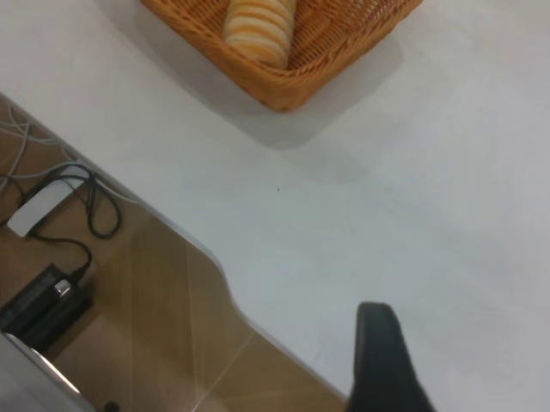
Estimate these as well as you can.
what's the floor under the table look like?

it's a shiny brown tiled floor.

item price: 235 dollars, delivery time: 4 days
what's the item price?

235 dollars

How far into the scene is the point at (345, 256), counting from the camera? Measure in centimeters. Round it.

Depth: 45 cm.

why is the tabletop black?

it isn't black, the tabletop is white.

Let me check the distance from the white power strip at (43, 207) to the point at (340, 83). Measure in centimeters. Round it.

Looks like 111 cm.

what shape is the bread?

it's long and rounded, like a small loaf.

